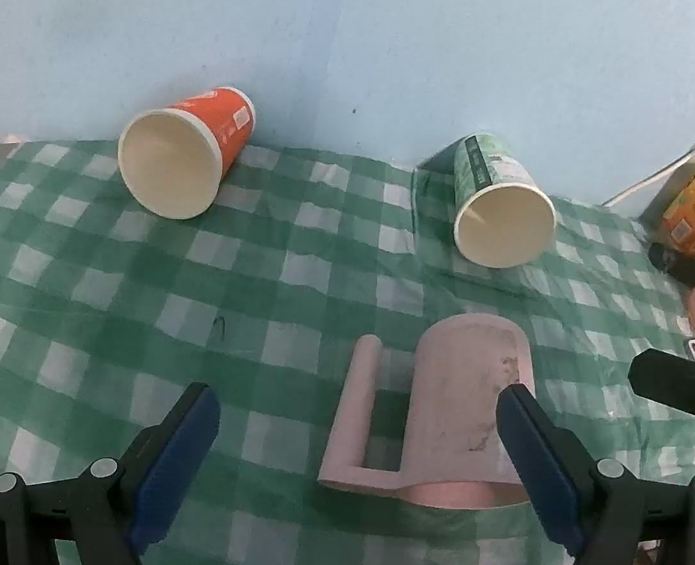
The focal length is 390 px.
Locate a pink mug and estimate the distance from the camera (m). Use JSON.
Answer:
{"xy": [464, 398], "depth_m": 0.174}

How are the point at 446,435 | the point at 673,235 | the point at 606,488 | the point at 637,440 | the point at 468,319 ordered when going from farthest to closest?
the point at 673,235
the point at 637,440
the point at 468,319
the point at 446,435
the point at 606,488

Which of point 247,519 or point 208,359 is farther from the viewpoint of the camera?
point 208,359

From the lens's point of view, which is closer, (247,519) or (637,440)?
(247,519)

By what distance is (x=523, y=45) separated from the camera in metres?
0.290

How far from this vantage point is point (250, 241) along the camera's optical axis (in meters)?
0.284

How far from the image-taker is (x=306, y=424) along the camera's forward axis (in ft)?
0.701

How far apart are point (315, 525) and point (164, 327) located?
0.484 ft

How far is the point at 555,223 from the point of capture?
0.285m

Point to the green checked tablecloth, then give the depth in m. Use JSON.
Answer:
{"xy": [72, 308], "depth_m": 0.214}

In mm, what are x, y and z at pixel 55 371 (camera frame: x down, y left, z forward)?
(55, 179, 186)

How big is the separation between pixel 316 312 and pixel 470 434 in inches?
5.32

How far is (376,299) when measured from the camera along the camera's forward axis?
28.0cm

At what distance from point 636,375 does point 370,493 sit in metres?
0.147

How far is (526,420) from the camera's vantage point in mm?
91

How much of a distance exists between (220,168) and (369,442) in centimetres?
20.1

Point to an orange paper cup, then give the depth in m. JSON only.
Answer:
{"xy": [187, 155], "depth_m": 0.251}

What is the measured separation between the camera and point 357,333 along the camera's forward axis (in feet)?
0.850

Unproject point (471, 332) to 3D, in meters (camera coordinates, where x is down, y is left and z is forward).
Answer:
(0.027, -0.065, 0.198)

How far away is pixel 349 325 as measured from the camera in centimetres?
26.1

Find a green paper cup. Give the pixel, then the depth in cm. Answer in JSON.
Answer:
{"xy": [499, 206], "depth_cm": 34.2}
